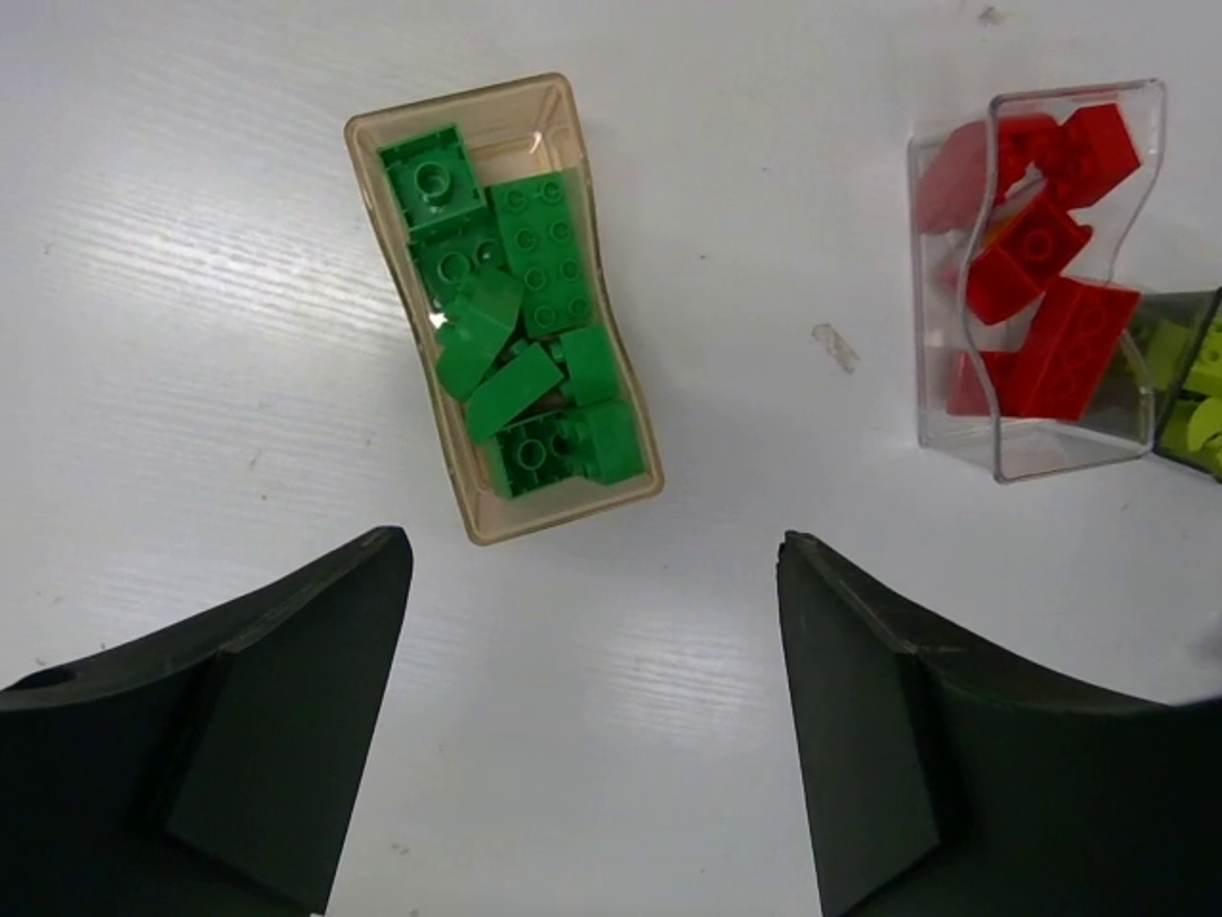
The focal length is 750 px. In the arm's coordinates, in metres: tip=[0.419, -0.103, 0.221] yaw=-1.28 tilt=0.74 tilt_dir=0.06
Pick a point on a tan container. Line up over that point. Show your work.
Tan container: pixel (520, 125)
Where the gripper would land: (515, 439)
Offset right in the picture ≈ 0.003 m
Offset up in the picture ≈ 0.126 m
Picture right, in the arm's axes = (cos(yaw), sin(yaw)) = (cos(-1.28), sin(-1.28)) = (0.287, -0.958)
Picture up, in the arm's axes = (-sin(yaw), cos(yaw)) = (0.958, 0.287)
Move = offset right × picture right + offset up × picture up = 0.003 × (0.287, -0.958) + 0.126 × (0.958, 0.287) = (0.122, 0.033) m
Goal = tip + move = (0.419, -0.103) + (0.122, 0.033) = (0.541, -0.070) m
Length of the move = √(0.122² + 0.033²) = 0.126 m
Lined up before moving (within 0.02 m)? 0.126 ≥ 0.02, so no
